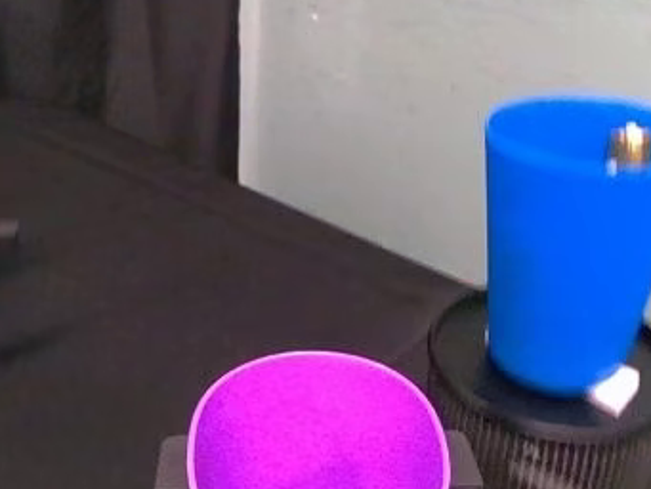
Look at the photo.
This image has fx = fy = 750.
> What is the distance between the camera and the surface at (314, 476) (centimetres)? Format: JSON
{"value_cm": 16.8}
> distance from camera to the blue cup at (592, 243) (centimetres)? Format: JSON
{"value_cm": 21.4}
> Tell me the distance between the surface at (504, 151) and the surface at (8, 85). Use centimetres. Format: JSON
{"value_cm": 74.6}
